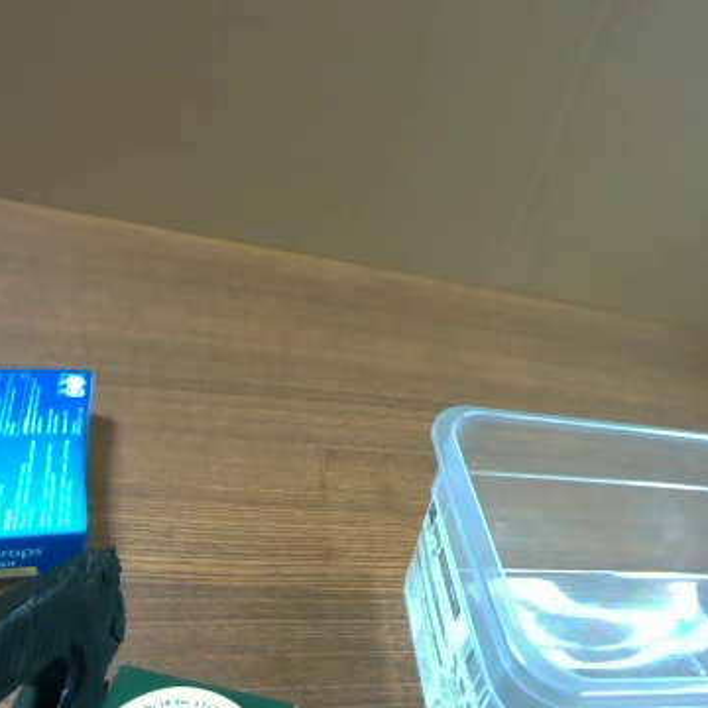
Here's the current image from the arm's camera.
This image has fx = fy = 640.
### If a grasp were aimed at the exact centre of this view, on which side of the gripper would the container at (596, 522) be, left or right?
Right

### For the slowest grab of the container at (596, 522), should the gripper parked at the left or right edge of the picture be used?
Left

